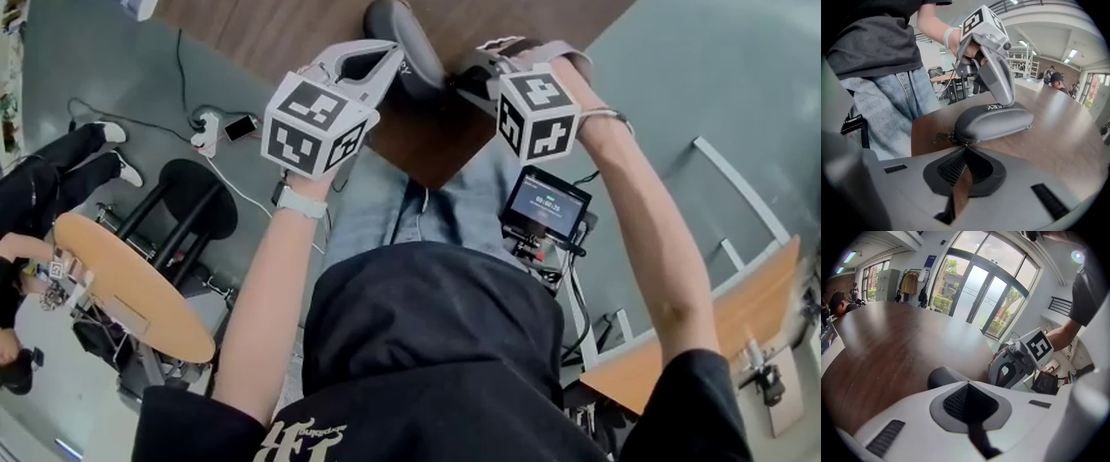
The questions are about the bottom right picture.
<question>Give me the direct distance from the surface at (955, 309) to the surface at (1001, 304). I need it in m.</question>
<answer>1.83 m</answer>
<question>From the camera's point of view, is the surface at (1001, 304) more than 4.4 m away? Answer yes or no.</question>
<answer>No</answer>
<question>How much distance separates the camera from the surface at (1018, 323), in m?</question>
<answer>2.45 m</answer>
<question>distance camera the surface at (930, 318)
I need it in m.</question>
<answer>0.40 m</answer>
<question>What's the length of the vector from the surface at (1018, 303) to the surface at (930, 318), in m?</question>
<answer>3.49 m</answer>
